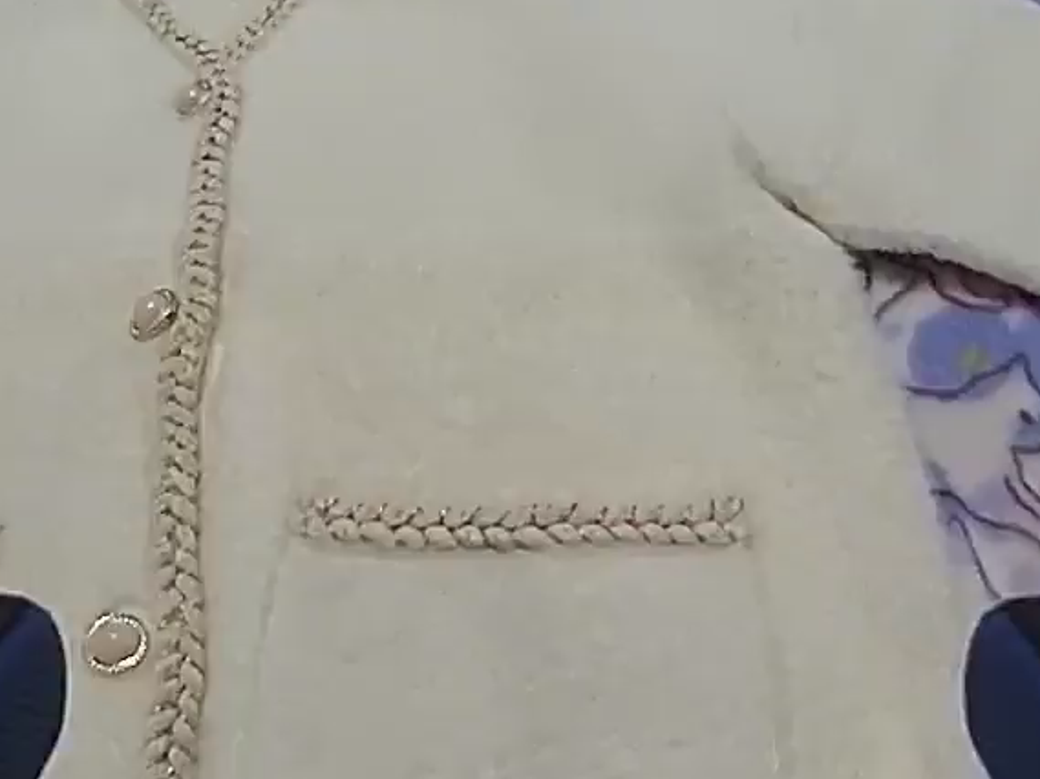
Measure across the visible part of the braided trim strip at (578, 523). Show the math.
Real span ≈ 14.5 cm
Edge pixels: (297, 523), (748, 523)
Span in the image = 748 − 297 = 451 px
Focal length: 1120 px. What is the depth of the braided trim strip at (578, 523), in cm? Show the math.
Distance = focal length × real span ÷ span in the image = 1120 × 14.5 ÷ 451 = 36.0 cm
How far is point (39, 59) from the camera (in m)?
0.53
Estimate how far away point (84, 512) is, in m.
0.36
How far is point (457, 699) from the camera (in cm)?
31.5
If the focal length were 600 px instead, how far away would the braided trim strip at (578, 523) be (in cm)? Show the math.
Distance = focal length × real span ÷ span in the image = 600 × 14.5 ÷ 451 = 19.3 cm
